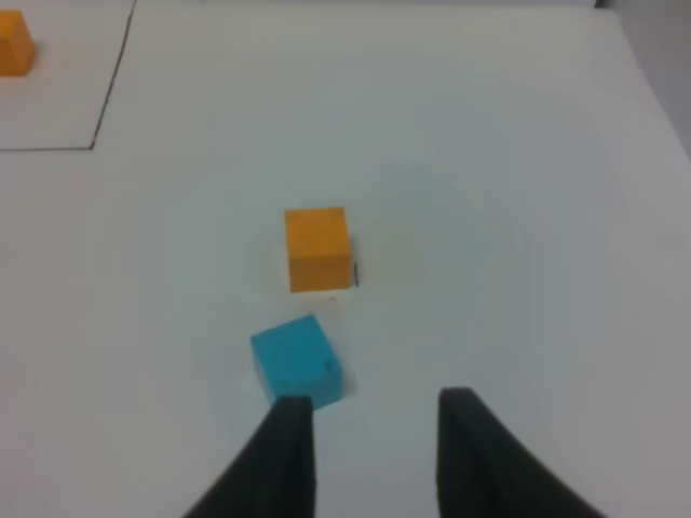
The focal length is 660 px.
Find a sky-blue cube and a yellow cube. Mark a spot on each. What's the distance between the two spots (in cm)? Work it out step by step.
Sky-blue cube: pixel (296, 358), depth ≈ 37.0 cm
Yellow cube: pixel (320, 258), depth ≈ 41.8 cm
Offset in the image plane ≈ 5.8 cm
Depth offset = 41.8 − 37.0 = 4.8 cm
Total distance = √(offset in the image plane² + depth offset²) = √(5.8² + 4.8²) = 7.5 cm
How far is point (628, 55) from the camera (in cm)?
64.7
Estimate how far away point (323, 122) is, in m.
0.56
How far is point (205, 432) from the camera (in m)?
0.38
